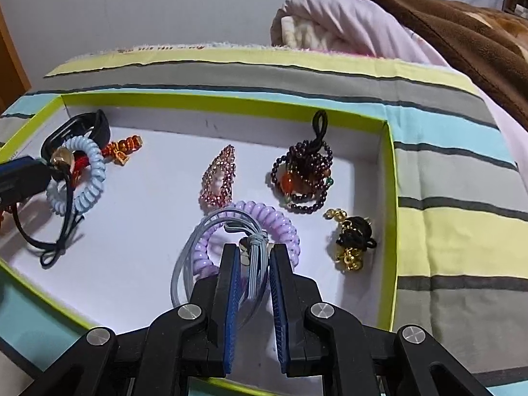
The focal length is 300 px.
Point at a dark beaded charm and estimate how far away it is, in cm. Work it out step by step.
Pixel: (303, 180)
Edge pixels: (291, 146), (333, 181)
Apparent span = √((333 − 291)² + (181 − 146)²) = 55 px
Real span ≈ 3.0 cm
Depth = focal length × real span ÷ apparent span = 300 × 3.0 ÷ 55 = 16.4 cm
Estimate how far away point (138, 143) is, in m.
0.202
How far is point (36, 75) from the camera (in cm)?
103.4
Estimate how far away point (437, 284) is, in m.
0.117
